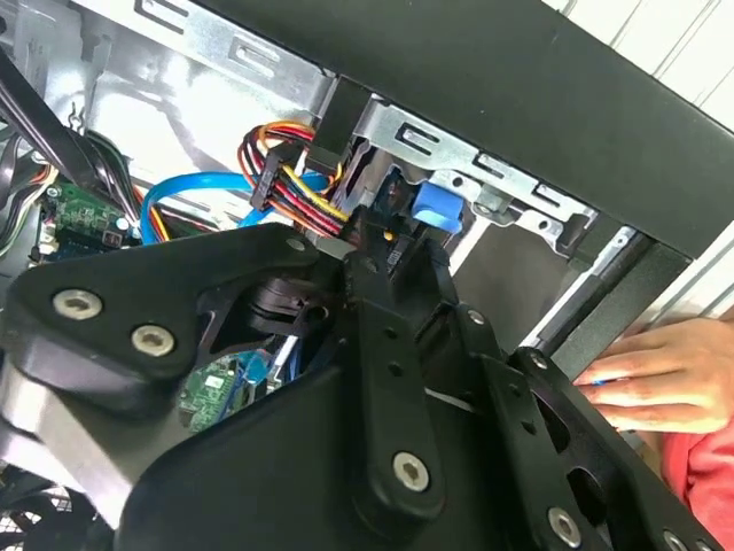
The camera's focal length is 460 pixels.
spatial distance the surface at x=692, y=463 to the surface at x=544, y=16 (cm)	60.9
the surface at x=87, y=183 z distance from camera (cm)	20.6
est. distance the surface at x=594, y=475 to the surface at x=328, y=43 (cm)	11.3
the surface at x=328, y=43 camera distance (cm)	10.9
front-most of the surface at x=594, y=475, the surface at x=304, y=420	surface at x=304, y=420
